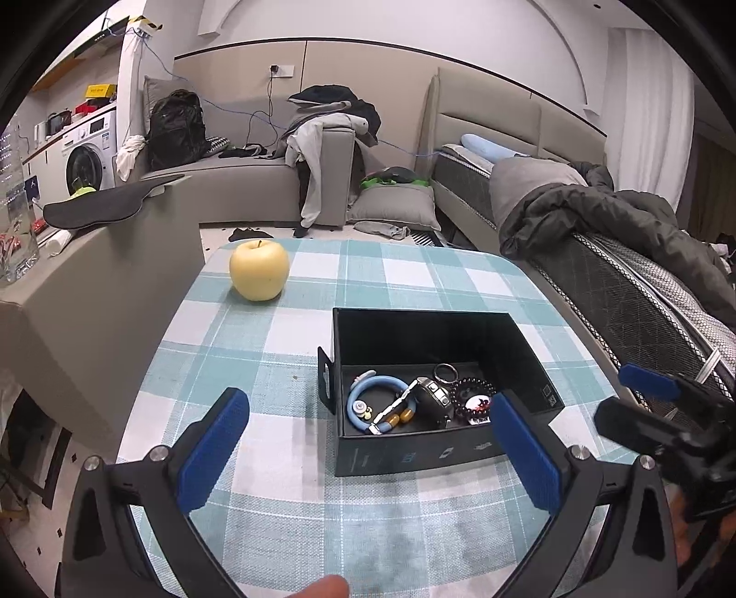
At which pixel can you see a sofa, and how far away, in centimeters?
[258, 184], 115.0 centimeters

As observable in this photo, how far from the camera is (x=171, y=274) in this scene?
1.133 feet

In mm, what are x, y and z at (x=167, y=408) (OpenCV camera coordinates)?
(-185, 88, 203)

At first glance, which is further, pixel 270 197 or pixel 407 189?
pixel 407 189

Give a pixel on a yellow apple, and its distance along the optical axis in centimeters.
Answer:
(259, 270), 29.8 centimeters

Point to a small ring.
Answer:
(445, 370)

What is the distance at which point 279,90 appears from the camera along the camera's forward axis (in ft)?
4.40

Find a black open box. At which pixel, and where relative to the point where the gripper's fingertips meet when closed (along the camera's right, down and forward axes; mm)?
(368, 458), offset (1, 57, 33)

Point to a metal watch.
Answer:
(430, 398)

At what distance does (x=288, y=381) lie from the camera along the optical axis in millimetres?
255

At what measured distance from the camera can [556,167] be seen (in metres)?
0.81

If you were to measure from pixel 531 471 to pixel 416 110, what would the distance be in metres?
2.08

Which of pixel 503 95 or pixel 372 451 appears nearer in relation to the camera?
pixel 372 451

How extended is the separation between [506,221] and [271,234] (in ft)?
3.38

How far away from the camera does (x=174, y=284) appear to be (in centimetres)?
35.4

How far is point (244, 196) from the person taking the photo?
46.51 inches

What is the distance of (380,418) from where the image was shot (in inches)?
8.20

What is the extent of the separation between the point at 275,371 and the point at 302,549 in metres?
0.17

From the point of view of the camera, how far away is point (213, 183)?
1.11 meters

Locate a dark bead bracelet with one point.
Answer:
[472,389]

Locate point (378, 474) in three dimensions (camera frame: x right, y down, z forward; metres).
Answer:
(0.009, 0.121, 0.190)

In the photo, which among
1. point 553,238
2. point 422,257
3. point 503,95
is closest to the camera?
point 422,257

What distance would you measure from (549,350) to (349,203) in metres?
1.43
